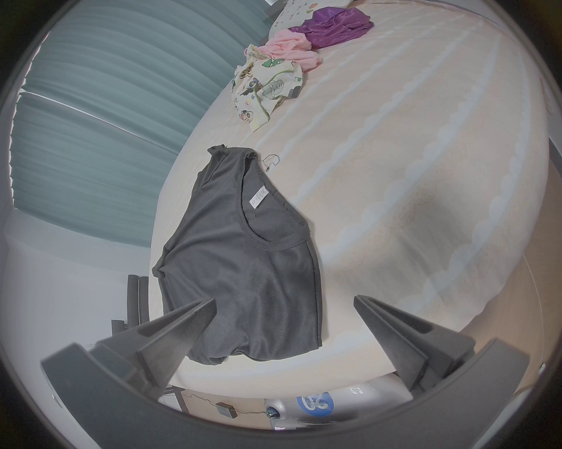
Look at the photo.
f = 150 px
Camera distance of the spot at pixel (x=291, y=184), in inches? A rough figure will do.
7 in
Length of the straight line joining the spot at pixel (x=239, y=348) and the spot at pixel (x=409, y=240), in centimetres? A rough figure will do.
21 cm
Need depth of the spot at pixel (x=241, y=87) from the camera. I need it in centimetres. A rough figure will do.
31 cm
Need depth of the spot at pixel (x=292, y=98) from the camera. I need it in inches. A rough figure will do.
10 in
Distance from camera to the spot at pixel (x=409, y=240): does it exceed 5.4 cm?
Yes
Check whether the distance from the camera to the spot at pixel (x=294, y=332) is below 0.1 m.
No
